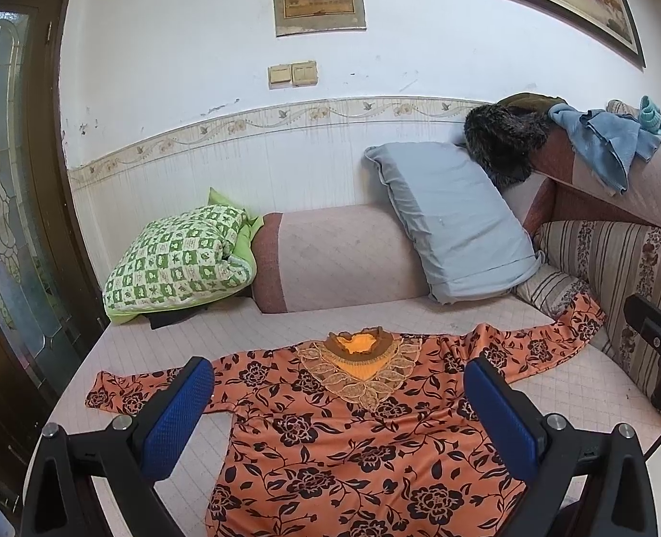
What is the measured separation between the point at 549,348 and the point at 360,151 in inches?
32.29

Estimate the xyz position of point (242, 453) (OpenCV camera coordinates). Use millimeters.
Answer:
(-141, 291, 384)

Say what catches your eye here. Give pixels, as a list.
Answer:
- glass-panelled door (2,212)

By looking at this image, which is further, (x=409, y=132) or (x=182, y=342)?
(x=409, y=132)

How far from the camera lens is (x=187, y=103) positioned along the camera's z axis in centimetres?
82.8

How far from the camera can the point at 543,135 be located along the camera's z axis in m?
0.67

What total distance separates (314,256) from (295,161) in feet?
1.20

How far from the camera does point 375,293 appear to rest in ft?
2.67

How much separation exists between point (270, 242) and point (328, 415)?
20.43 inches

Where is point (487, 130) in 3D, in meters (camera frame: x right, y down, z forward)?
(0.503, -0.447, 0.777)

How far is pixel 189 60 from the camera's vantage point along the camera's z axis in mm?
762

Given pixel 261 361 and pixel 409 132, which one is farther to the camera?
pixel 409 132

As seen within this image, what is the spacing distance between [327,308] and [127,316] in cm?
58.7

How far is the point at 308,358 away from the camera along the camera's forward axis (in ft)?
1.96

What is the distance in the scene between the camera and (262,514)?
29.1 cm

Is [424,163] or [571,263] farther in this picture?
[424,163]

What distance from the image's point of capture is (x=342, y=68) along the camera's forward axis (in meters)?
0.82

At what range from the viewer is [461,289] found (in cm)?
66.2
